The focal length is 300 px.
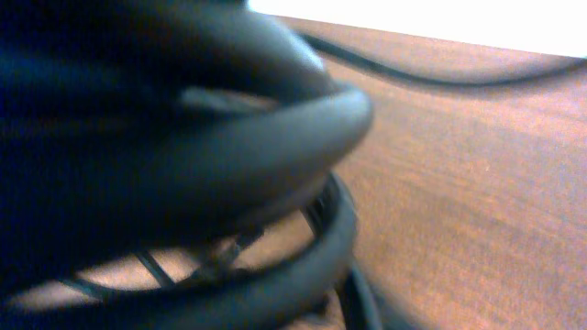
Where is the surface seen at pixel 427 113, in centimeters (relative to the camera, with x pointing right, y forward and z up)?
(15.1, 32.6, 5.6)

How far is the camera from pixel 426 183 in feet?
0.89

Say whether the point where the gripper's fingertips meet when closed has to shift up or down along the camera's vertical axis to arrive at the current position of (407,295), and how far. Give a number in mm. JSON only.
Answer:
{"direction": "down", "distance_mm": 62}

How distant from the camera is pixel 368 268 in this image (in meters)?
0.23

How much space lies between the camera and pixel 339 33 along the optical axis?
468mm

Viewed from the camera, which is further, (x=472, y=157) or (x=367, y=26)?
(x=367, y=26)

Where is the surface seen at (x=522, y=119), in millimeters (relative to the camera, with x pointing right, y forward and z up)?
(233, 297, 45)

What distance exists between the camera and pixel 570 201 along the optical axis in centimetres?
23.7

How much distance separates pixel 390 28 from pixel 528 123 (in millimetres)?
240

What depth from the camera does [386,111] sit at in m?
0.34

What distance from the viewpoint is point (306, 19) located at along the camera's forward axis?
0.52m

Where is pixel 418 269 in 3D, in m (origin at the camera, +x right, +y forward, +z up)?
(0.098, 0.226, -0.081)

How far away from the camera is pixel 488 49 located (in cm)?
37.7

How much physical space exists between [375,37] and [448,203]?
0.962 feet

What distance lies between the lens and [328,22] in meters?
0.50

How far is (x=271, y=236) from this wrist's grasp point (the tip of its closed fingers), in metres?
0.18

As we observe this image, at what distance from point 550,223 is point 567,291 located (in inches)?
2.07

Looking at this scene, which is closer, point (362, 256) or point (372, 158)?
point (362, 256)

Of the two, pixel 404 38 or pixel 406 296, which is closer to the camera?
pixel 406 296

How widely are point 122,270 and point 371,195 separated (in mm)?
240

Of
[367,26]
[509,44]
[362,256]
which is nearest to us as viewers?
[362,256]

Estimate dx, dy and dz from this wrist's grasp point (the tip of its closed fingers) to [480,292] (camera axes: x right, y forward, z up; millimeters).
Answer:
(134, 114, -57)

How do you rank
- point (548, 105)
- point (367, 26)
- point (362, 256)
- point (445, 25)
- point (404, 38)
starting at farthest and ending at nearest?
point (367, 26), point (404, 38), point (445, 25), point (548, 105), point (362, 256)

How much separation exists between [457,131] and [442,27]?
0.605 feet

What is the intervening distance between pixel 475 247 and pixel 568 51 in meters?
0.29

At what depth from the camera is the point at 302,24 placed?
51.2cm
